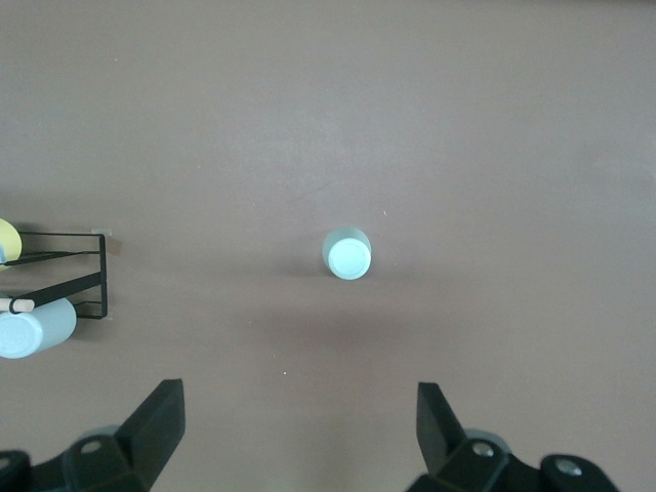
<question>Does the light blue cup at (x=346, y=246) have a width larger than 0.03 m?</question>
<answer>Yes.</answer>
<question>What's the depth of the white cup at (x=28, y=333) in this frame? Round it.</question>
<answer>About 0.45 m.</answer>
